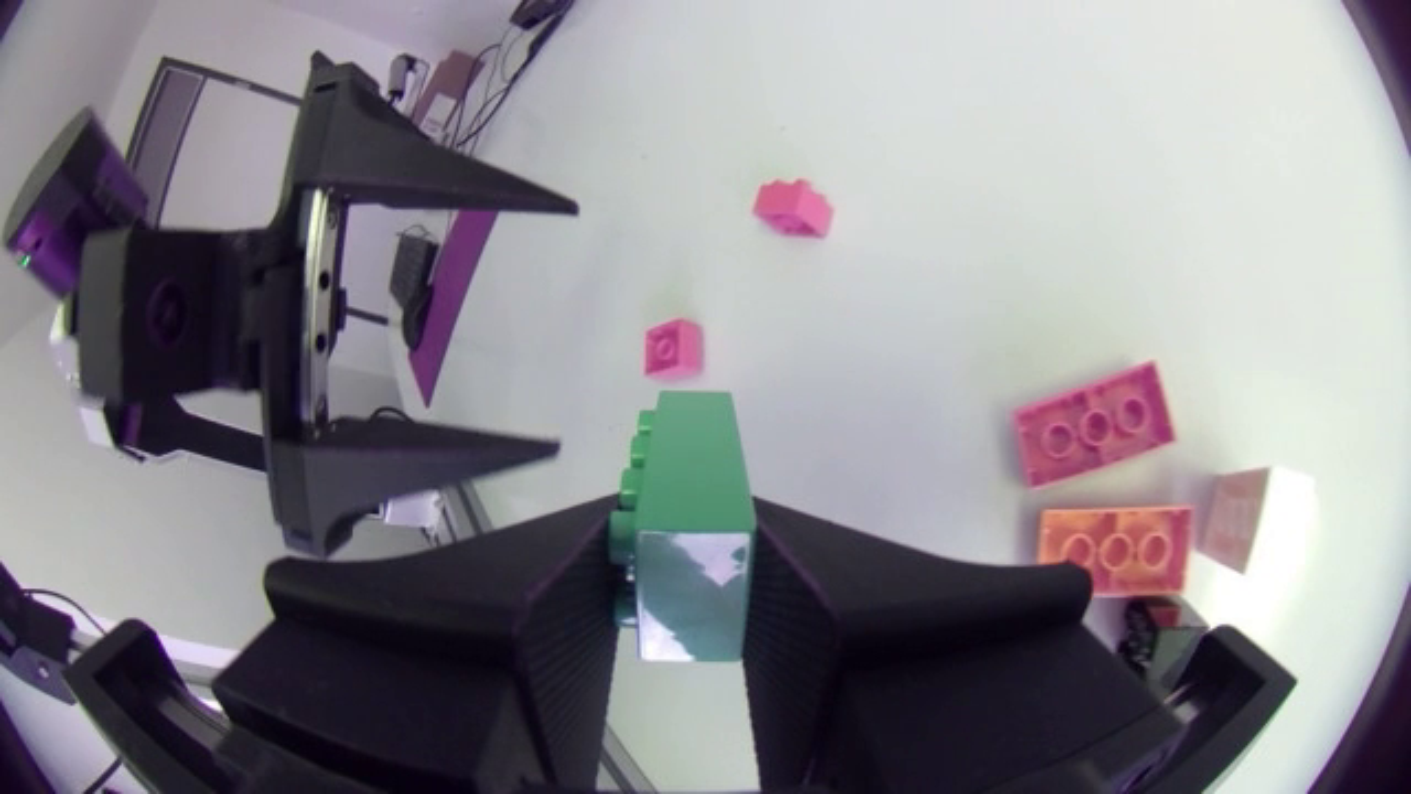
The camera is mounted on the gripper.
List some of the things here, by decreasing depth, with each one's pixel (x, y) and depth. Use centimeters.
pink toy brick: [675, 347]; 30.2 cm
pink toy brick: [799, 208]; 24.4 cm
pink toy brick: [1114, 444]; 12.9 cm
black plastic part: [322, 484]; 11.4 cm

